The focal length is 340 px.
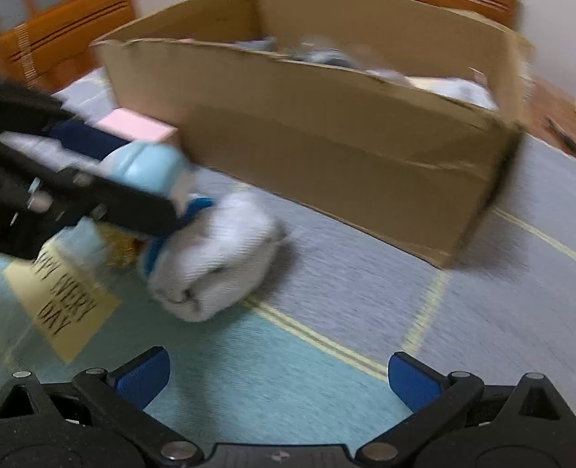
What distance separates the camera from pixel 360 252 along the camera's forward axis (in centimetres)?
19.9

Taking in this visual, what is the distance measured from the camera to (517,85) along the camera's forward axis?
13.2 cm

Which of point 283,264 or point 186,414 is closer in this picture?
point 186,414

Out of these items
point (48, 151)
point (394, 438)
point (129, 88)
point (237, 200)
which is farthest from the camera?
point (48, 151)

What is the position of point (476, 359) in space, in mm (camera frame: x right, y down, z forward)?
(101, 64, 152)

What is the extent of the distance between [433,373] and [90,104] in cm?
45.0

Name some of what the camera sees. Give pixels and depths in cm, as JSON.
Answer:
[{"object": "pink box", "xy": [132, 127], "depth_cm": 23.1}, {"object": "mat", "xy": [338, 307], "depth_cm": 17.7}, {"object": "cardboard box", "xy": [338, 143], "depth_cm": 16.2}, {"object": "sock", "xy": [219, 257], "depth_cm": 15.1}, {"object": "toy", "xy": [146, 166], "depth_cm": 13.6}, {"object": "yellow card", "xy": [64, 298], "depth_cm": 18.4}]

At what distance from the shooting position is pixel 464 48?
25.7 centimetres

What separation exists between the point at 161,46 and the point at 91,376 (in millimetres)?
179

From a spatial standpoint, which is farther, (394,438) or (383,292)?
(383,292)

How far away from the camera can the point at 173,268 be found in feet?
0.488

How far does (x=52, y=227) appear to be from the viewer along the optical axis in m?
0.085

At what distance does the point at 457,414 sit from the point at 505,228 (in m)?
0.193

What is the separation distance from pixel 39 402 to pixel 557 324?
25.3 centimetres

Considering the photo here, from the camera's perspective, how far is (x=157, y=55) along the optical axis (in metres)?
0.178

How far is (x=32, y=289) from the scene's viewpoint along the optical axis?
7.43 inches

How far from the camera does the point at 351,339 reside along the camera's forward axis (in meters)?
0.165

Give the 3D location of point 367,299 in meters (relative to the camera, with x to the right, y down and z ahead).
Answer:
(0.044, 0.035, 0.179)
